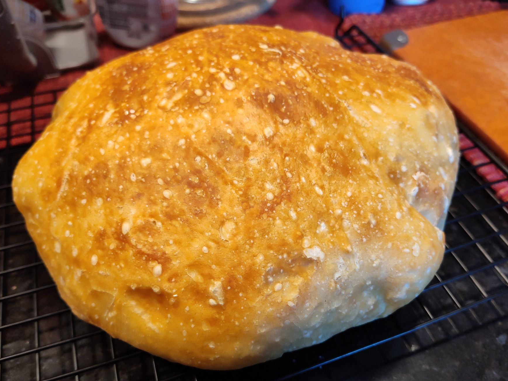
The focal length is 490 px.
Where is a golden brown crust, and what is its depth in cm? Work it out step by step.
Position in the image: (239, 193)
Opposite edges: (26, 217), (455, 168)
Apparent size = sqrt((455 - 26)**2 + (217 - 168)**2) = 432 px
Physical size ~ 22.5 cm
Depth = focal length * physical size / apparent size = 490 * 22.5 / 432 = 25.5 cm
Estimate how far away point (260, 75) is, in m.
0.267
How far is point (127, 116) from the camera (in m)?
0.263
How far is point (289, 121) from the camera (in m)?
0.261
